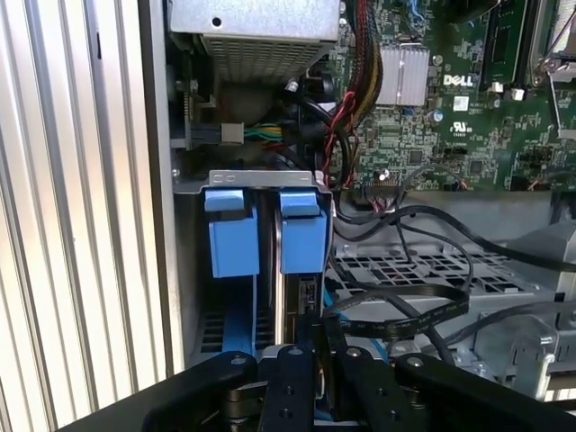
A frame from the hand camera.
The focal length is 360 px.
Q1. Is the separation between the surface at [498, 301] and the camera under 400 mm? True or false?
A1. True

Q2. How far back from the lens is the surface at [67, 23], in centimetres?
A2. 26.3 cm

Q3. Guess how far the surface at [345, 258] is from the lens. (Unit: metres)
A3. 0.319 m

